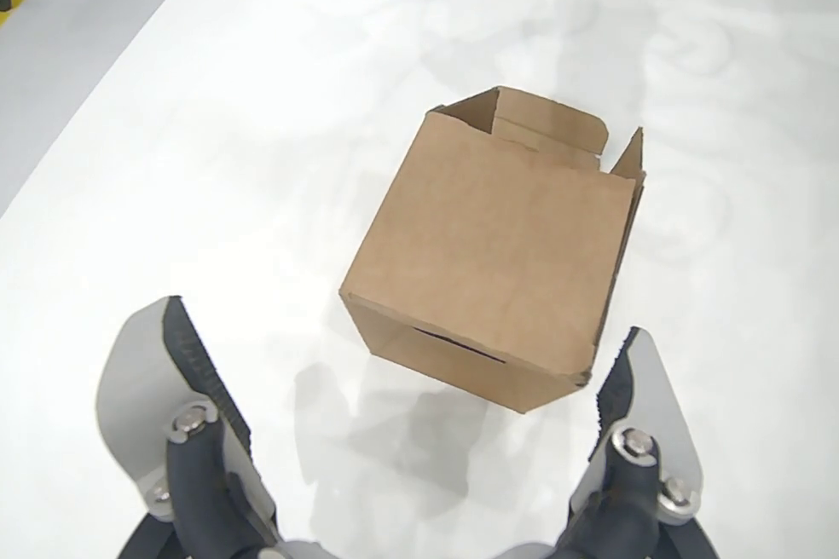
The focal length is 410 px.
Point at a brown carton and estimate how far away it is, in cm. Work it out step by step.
Position in the image: (494, 254)
Endpoints: (379, 207), (614, 281)
Span in the image = sqrt((614 - 379)^2 + (281 - 207)^2) = 246 px
Actual span: about 8.0 cm
Depth = focal length * actual span / span in the image = 410 * 8.0 / 246 = 13.3 cm
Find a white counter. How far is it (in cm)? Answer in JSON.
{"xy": [153, 151], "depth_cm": 24.4}
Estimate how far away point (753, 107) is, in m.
0.259
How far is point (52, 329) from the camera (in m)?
0.206
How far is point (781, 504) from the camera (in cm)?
17.9
